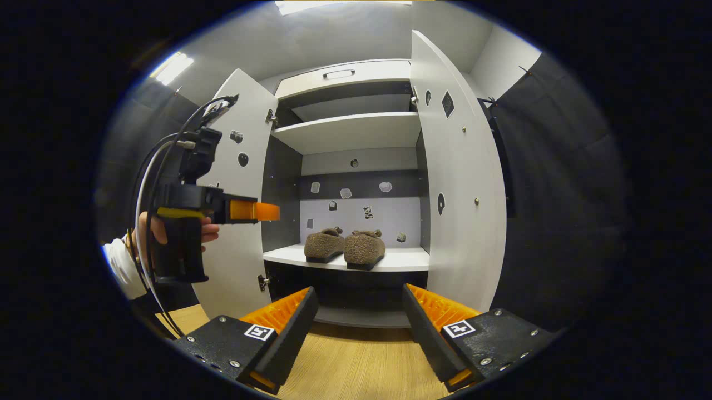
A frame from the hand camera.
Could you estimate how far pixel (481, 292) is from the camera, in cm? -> In camera coordinates, pixel (481, 292) has a depth of 13.6 centimeters.
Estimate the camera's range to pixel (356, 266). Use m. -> From the viewpoint of this photo, pixel (356, 266) is 0.391 meters away.
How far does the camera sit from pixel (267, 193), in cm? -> Along the camera's viewing axis, pixel (267, 193) is 53.1 centimeters out.
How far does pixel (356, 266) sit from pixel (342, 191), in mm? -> As the crow flies, pixel (342, 191) to pixel (356, 266) is 420 millimeters.
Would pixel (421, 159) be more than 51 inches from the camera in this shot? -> no
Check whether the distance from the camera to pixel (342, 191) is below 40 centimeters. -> no
